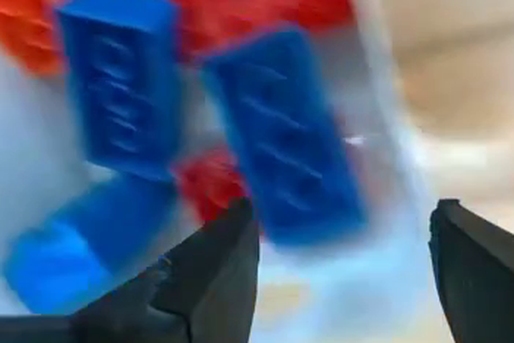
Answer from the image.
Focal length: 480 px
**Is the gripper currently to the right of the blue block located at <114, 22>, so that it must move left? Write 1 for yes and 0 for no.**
1

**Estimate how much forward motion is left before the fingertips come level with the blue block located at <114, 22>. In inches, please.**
2 in.

